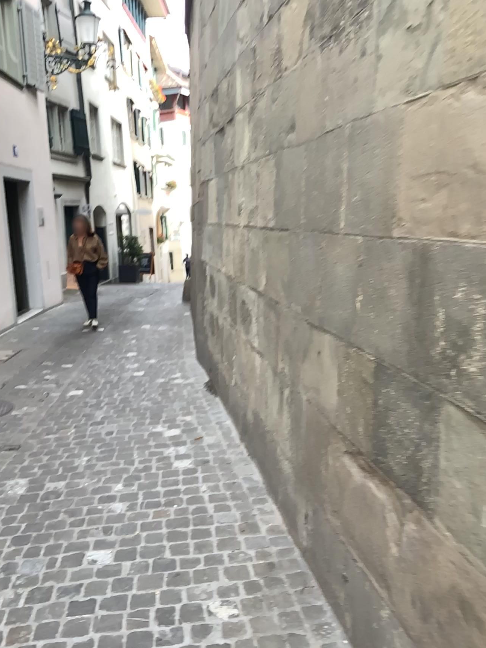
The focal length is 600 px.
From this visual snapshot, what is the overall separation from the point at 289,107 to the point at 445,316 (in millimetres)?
1570

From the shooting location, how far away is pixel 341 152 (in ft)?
6.79

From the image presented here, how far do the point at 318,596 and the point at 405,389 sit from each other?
1.07m

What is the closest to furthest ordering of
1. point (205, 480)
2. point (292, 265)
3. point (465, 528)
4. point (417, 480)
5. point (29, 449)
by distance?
point (465, 528) → point (417, 480) → point (292, 265) → point (205, 480) → point (29, 449)

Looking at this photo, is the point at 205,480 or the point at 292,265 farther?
the point at 205,480

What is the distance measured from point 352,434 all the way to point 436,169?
0.96m

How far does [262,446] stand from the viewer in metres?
3.39

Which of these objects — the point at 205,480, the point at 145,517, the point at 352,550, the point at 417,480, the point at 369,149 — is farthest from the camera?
the point at 205,480

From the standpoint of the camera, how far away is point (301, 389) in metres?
2.62

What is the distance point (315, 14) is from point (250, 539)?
220 cm

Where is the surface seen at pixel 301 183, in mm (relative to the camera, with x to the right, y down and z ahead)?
(243, -585, 2529)

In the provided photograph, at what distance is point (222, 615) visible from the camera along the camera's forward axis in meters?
2.21

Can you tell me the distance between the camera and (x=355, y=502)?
2022 millimetres

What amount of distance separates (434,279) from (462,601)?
76cm

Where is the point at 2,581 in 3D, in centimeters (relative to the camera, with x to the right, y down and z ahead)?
(-100, 107, 249)

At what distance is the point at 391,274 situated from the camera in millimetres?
1695

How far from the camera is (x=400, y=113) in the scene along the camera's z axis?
1617mm

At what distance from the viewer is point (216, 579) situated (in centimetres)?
244

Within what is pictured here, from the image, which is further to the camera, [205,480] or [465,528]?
[205,480]

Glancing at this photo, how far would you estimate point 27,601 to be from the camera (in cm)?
235

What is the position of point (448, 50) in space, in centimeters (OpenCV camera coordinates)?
(47, -63, 140)

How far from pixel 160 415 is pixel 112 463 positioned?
0.89m
